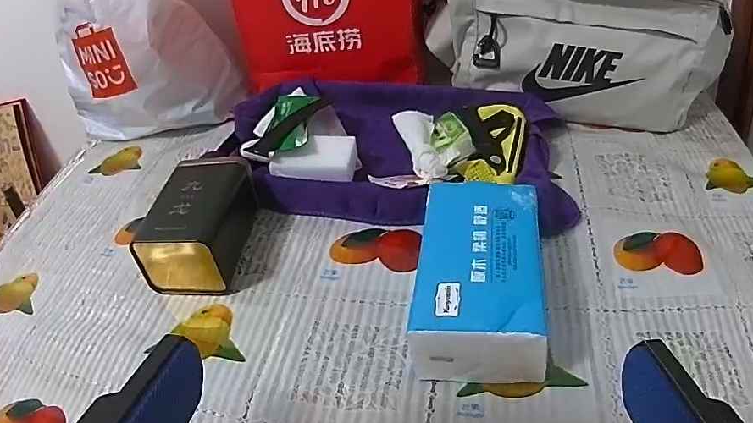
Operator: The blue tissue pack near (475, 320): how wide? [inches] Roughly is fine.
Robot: about 3 inches
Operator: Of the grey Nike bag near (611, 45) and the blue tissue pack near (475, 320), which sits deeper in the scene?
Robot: the grey Nike bag
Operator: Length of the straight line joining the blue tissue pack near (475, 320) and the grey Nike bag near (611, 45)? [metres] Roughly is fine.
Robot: about 0.39 metres
